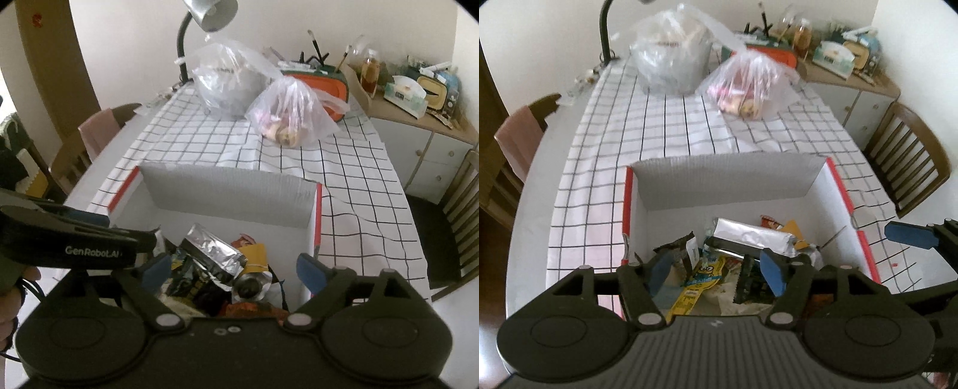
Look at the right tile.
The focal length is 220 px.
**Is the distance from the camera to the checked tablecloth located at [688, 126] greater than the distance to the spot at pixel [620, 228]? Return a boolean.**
True

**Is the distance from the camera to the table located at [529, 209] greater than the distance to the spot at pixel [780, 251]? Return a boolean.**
True

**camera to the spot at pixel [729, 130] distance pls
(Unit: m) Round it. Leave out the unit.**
0.45

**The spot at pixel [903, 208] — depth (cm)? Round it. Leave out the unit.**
78

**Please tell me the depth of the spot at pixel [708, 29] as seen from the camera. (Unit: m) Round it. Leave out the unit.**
0.34

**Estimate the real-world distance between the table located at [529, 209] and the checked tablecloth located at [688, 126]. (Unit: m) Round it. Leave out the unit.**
0.38

